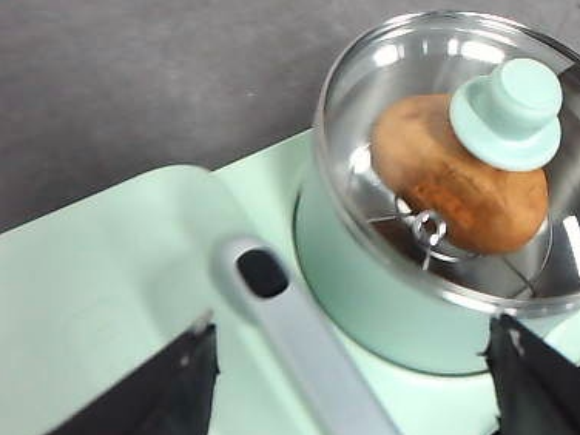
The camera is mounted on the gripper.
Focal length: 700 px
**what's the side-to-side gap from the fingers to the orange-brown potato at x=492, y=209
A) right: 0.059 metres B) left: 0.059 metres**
A)

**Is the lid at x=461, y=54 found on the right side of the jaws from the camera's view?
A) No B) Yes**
B)

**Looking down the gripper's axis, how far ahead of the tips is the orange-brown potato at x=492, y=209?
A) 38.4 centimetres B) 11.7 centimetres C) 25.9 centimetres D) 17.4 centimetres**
D)

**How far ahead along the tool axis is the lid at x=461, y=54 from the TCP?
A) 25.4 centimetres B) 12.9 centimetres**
A)

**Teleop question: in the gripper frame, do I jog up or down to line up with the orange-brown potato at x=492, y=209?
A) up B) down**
B)

